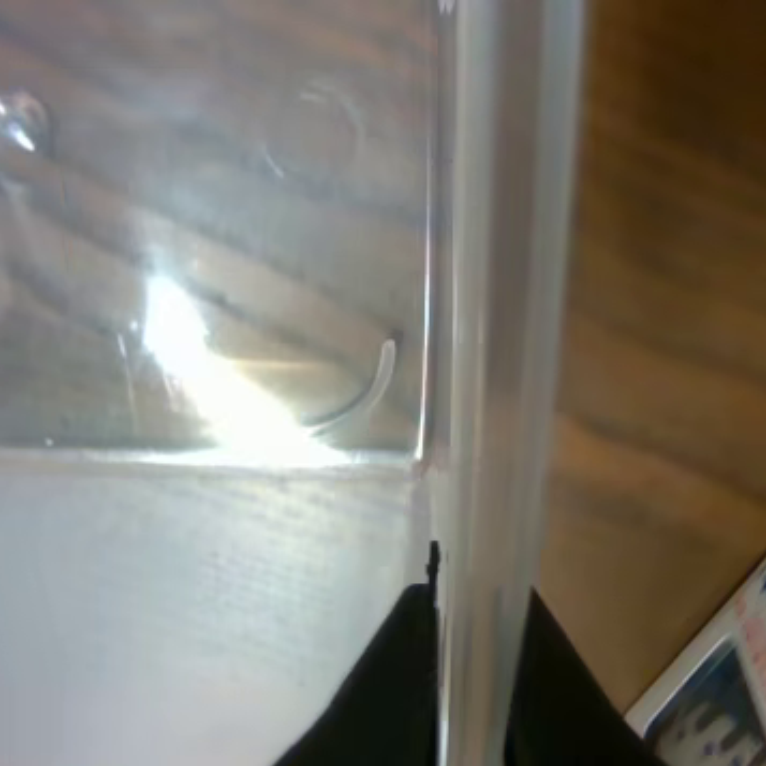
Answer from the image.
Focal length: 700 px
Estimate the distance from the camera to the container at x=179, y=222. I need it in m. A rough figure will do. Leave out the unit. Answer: 0.15
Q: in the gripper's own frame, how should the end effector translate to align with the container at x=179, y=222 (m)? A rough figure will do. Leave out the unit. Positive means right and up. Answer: [-0.06, 0.04]
